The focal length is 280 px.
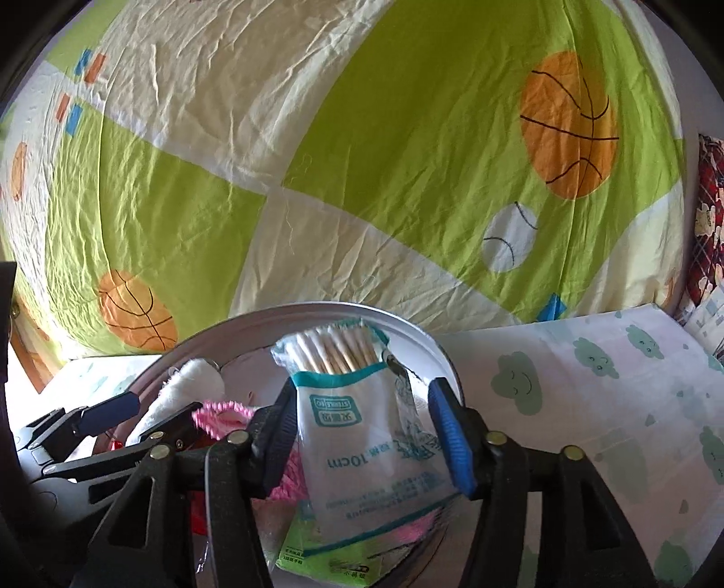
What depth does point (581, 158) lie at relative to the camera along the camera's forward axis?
181 mm

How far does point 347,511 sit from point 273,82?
0.915ft

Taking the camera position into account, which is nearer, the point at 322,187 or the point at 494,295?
the point at 322,187

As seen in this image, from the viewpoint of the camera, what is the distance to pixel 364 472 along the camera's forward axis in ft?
0.313

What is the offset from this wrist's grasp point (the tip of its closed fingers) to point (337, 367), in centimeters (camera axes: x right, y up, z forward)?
(-1.4, 1.0, 0.1)

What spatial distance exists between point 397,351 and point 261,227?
16.6 centimetres

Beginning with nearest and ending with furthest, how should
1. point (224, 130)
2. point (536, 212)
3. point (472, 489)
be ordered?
point (472, 489)
point (224, 130)
point (536, 212)

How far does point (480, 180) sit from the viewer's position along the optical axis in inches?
8.49

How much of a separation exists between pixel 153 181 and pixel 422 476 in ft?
1.015

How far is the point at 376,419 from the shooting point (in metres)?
0.111

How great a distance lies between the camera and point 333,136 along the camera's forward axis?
19.4cm

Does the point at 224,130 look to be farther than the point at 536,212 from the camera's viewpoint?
No

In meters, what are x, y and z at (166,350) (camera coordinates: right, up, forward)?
(-0.291, -0.057, 0.328)

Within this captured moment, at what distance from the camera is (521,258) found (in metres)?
0.244

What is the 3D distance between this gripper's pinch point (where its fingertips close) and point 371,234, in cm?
16.4

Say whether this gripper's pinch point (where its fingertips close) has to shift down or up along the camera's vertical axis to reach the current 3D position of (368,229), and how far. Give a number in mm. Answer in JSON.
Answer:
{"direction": "up", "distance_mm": 113}

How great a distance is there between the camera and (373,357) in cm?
13.6

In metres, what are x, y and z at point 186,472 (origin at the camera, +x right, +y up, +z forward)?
(-0.057, -0.051, 0.064)

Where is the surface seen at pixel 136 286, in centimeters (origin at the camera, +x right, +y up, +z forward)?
(-27.3, 3.0, 24.9)

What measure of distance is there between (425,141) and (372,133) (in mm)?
46

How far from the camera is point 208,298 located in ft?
0.913

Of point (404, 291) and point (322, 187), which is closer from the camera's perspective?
point (322, 187)

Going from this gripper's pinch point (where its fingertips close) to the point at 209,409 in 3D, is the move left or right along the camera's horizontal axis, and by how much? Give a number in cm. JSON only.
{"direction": "left", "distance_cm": 8.6}

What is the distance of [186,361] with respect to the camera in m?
0.233

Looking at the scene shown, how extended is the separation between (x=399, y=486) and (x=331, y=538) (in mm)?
35

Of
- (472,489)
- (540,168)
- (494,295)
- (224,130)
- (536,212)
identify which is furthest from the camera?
(494,295)

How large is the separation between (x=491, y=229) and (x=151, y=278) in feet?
1.195
